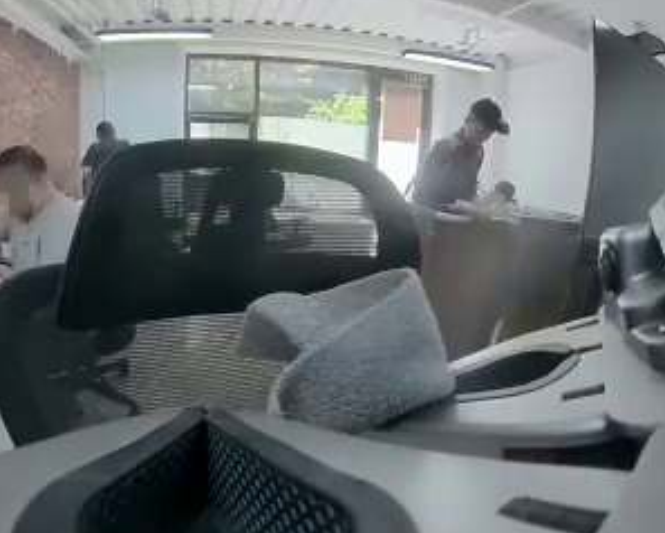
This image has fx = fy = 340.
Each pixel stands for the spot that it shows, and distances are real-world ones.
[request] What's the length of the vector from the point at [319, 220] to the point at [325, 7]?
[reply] 3.75 metres.
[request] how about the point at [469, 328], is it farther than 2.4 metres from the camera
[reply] No.
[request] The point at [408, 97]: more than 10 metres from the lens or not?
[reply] No.
